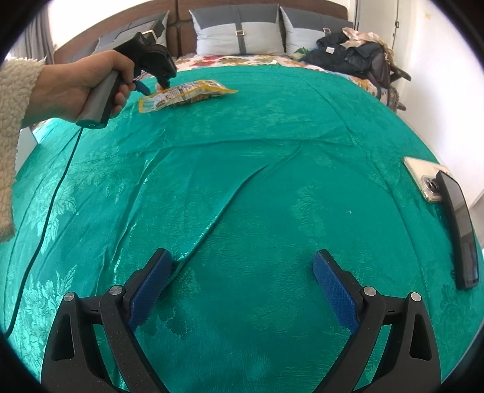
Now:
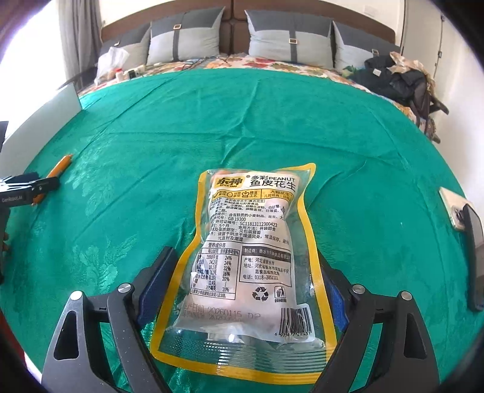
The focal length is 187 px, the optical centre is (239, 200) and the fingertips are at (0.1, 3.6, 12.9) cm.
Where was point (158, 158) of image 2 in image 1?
[89, 188]
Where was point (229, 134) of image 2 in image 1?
[149, 149]
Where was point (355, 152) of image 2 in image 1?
[290, 138]
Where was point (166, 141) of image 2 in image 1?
[96, 169]
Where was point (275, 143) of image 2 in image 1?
[192, 147]
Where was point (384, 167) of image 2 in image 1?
[327, 147]
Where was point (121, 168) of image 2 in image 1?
[63, 203]
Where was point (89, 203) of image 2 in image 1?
[42, 242]
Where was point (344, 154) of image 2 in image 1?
[276, 142]
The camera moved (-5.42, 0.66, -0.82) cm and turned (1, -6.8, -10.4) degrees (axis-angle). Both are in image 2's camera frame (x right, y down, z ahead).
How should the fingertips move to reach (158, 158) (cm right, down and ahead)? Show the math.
Same point in image 1: (89, 188)
Lens distortion: too large to triangulate
Depth by eye ≈ 18.2 cm
Right of the camera ≈ -8.6 cm
Down from the camera ≈ -4.5 cm
From the fingertips = (right, down, depth) − fingertips = (-8.6, -4.5, 18.2) − (0.1, 3.6, 12.9) = (-8.7, -8.1, 5.3) cm
Between the fingers? no
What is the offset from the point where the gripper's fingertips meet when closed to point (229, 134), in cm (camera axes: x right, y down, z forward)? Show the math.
Same point in image 1: (149, 149)
Lens distortion: too large to triangulate
Depth by eye ≈ 20.5 cm
Right of the camera ≈ -1.2 cm
Down from the camera ≈ -7.5 cm
From the fingertips = (right, down, depth) − fingertips = (-1.2, -7.5, 20.5) − (0.1, 3.6, 12.9) = (-1.3, -11.1, 7.6) cm
Between the fingers? no
